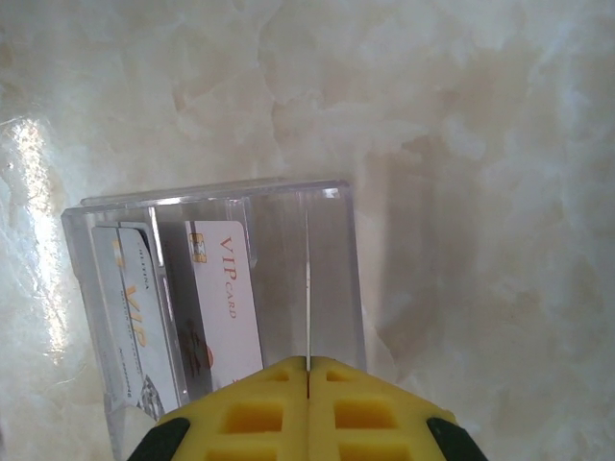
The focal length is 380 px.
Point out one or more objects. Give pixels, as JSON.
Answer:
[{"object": "clear tray", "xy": [211, 197]}]

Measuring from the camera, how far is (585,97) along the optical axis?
18.4 centimetres

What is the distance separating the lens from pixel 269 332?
0.623 feet

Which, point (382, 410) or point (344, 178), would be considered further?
point (344, 178)

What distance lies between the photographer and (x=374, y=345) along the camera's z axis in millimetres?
196

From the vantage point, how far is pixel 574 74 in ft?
0.595

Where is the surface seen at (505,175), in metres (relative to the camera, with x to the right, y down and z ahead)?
(0.099, -0.030, 0.187)

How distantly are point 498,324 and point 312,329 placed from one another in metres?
0.099

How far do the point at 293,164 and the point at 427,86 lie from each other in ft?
0.240

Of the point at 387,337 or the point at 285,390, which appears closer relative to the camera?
the point at 285,390

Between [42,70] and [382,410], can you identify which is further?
[42,70]

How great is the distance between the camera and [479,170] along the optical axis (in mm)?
186

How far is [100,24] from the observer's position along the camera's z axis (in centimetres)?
16.4

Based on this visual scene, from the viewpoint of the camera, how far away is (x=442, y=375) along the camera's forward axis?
0.662 ft

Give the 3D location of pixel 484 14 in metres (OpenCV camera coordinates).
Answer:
(0.082, -0.102, 0.174)

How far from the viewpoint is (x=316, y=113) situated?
0.578ft

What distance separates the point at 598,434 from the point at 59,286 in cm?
30.1
